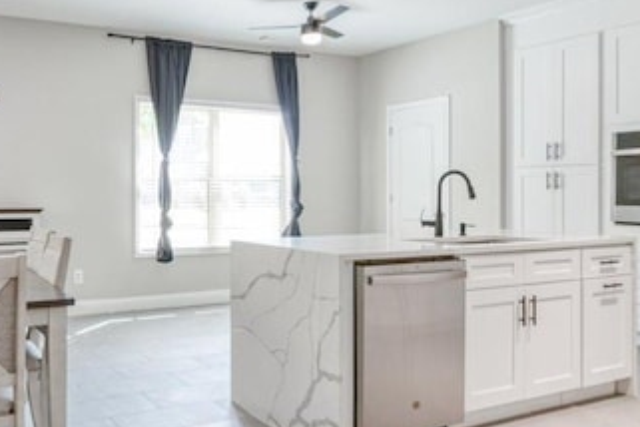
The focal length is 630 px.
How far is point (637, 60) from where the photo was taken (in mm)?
5361

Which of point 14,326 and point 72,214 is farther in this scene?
point 72,214

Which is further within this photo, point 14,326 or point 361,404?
point 361,404

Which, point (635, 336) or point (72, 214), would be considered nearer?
point (635, 336)

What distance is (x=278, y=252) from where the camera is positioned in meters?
3.22

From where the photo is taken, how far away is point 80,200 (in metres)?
5.73

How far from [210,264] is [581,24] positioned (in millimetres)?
4032

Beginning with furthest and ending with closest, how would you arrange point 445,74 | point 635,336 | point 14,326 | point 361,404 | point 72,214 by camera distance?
1. point 445,74
2. point 72,214
3. point 635,336
4. point 361,404
5. point 14,326

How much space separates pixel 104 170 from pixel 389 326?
3.89 metres

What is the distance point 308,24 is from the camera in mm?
5101

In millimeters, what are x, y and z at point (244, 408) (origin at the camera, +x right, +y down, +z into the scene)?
(-438, 1079, 3514)

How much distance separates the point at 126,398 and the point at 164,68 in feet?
11.9

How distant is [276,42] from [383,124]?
1613mm

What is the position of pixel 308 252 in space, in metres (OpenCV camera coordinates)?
(-0.07, 0.18, 3.03)

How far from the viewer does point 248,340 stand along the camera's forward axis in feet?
11.3

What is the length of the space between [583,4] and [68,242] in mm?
4768

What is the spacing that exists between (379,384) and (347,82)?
5315 millimetres

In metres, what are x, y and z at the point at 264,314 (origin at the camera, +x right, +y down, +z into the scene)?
(-0.31, 0.53, 3.32)

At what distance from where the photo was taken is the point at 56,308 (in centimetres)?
235

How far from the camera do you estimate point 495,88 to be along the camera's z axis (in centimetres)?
636

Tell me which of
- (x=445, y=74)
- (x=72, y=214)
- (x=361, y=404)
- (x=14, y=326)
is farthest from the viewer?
(x=445, y=74)

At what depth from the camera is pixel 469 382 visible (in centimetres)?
334

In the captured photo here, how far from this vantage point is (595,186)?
5672mm
